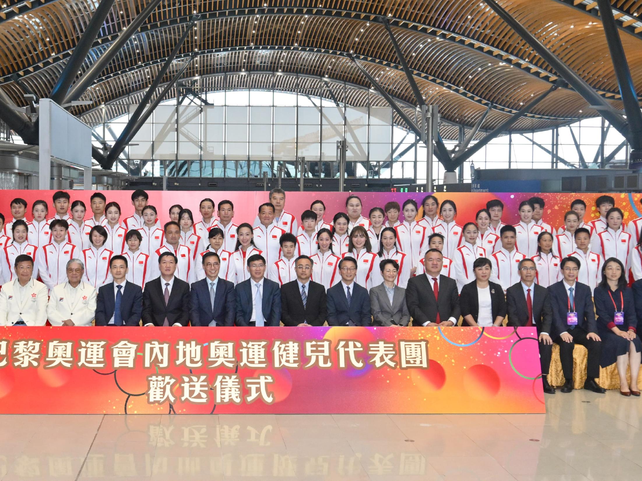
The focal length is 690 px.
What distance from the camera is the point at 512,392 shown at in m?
6.03

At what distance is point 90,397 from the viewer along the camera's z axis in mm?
5394

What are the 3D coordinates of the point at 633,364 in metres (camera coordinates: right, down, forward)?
(2.98, 1.21, 7.13)

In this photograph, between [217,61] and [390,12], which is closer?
[390,12]

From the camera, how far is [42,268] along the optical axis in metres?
7.71

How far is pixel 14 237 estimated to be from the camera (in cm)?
747

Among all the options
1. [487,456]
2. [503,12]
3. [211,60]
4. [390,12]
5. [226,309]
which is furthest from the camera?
[211,60]

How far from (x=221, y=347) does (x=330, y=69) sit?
116ft

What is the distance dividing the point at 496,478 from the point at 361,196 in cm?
552

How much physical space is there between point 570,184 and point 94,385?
24916 mm

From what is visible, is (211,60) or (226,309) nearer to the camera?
(226,309)

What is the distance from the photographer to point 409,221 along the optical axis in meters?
8.81

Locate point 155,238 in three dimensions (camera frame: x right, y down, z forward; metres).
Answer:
(-2.04, -0.03, 8.25)

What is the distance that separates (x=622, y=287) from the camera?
24.6ft

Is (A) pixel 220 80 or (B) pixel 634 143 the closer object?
(B) pixel 634 143

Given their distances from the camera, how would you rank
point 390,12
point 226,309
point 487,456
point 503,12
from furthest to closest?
point 390,12 → point 503,12 → point 226,309 → point 487,456

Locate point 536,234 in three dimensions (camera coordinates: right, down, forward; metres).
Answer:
(2.62, -0.07, 8.94)

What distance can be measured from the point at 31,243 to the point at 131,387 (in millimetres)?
3436

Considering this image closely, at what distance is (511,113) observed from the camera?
42.4 m

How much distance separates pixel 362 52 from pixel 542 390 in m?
31.5

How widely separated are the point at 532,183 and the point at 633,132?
24.5 ft

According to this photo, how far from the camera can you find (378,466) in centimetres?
456

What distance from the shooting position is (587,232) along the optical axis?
7948 mm
